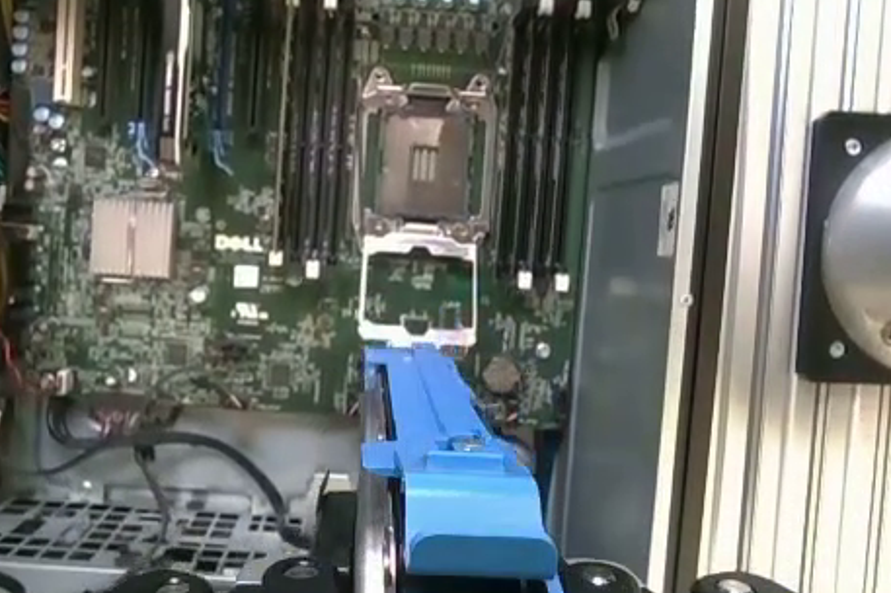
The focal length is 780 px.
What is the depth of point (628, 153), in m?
0.381
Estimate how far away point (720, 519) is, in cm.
47.6
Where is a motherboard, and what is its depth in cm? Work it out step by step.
Pixel: (307, 98)
Edges: (31, 115), (585, 148)
Size in the image = √((585 − 31)² + (148 − 115)²) = 555 px
Actual size ≈ 30.9 cm
Depth = focal length × actual size ÷ size in the image = 780 × 30.9 ÷ 555 = 43.4 cm
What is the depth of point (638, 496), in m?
0.319
